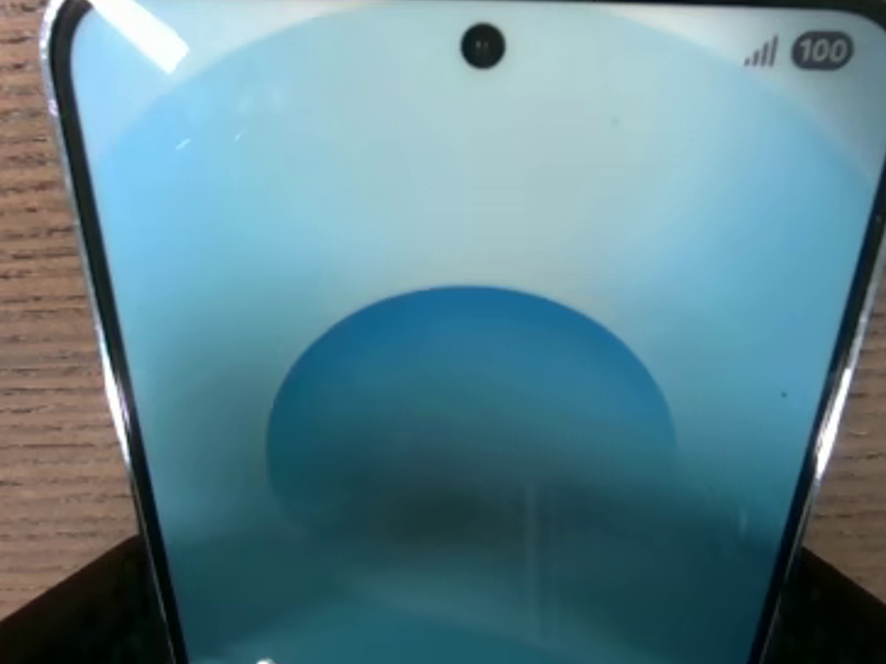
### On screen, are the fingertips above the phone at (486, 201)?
no

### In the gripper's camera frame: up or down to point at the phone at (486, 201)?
up

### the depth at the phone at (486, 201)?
0.067m

